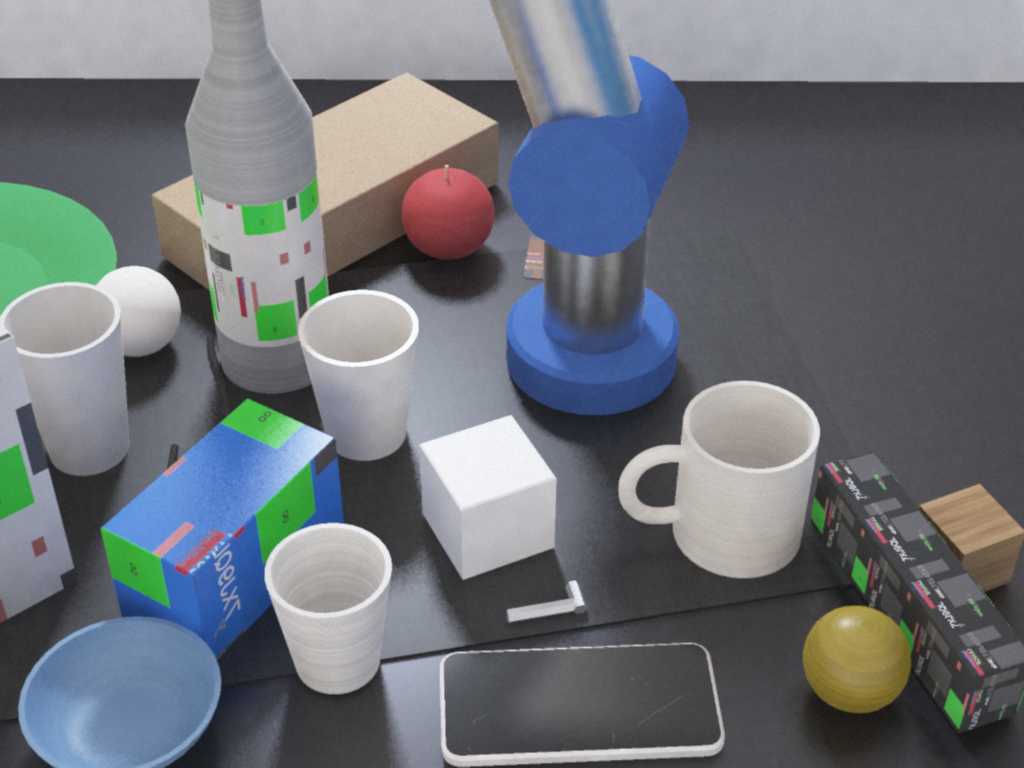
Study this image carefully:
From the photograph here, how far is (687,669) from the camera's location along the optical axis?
88.1cm

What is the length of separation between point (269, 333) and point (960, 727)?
0.48 meters

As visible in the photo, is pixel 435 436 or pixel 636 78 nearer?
pixel 636 78

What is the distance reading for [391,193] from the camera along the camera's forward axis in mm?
1163

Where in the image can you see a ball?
[143, 308]

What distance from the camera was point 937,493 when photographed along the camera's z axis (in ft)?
3.27

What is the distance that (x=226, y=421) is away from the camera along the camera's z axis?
0.93 metres

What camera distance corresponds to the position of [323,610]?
896mm

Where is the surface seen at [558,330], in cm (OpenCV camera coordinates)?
(3.0, -3.5, 103.8)

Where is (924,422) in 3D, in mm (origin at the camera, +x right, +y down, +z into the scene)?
(269, 25, 1046)

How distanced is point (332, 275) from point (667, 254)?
0.24 m

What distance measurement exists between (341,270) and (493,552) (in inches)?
12.42

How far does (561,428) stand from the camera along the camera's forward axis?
3.402 ft

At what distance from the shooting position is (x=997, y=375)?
1.08 metres

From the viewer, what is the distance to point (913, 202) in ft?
4.05

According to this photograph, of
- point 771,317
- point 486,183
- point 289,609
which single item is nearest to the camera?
point 289,609

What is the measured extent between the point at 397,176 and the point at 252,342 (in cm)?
19.5

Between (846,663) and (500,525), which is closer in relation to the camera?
(846,663)
